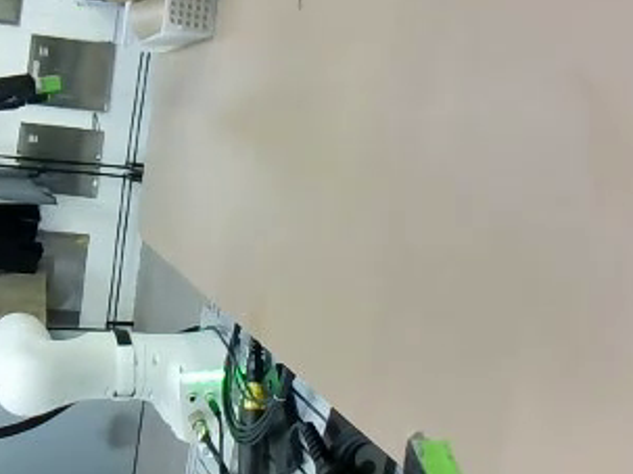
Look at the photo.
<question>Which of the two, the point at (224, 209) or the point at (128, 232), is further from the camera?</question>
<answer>the point at (128, 232)</answer>
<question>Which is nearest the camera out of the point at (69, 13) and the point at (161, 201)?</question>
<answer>I'd say the point at (161, 201).</answer>
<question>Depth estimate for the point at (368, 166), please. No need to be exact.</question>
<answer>It's 24 inches away.</answer>
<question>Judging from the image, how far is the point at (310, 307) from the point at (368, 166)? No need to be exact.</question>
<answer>Somewhere around 6 inches.</answer>
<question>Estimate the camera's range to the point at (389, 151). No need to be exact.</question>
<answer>I'd say 23 inches.</answer>
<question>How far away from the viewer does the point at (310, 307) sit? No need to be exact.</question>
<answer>27 inches.</answer>
